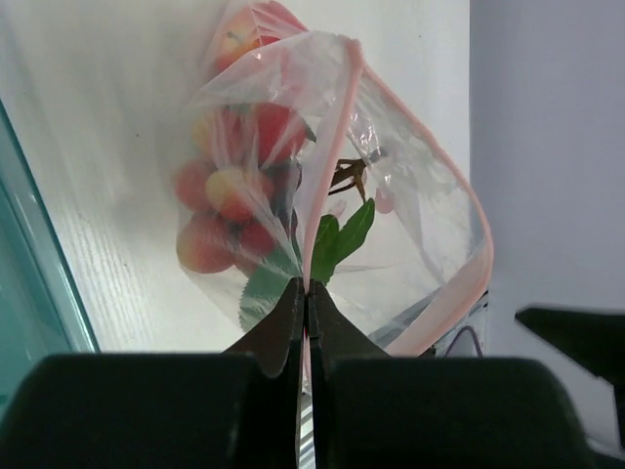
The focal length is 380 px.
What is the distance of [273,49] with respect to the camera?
306 millimetres

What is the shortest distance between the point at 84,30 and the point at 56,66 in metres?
0.03

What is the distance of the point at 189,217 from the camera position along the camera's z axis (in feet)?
1.11

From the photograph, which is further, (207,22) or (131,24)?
(207,22)

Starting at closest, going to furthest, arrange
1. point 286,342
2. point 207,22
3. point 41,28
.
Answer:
point 286,342
point 41,28
point 207,22

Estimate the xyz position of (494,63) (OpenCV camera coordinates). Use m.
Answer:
(0.318, -0.306, 0.663)

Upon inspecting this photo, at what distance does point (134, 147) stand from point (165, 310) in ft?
0.48

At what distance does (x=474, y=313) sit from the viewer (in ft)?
2.54

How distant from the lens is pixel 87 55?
276 millimetres

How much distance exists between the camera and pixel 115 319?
319mm

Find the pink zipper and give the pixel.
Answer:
(337,147)

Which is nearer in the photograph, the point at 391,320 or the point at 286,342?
the point at 286,342

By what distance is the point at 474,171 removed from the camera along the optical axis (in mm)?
753

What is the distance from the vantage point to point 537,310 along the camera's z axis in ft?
0.71

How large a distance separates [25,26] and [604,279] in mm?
819

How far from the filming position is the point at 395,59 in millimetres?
494

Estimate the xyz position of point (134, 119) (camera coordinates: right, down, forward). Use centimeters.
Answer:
(-14.4, -9.5, 30.3)

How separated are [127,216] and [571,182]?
2.212ft
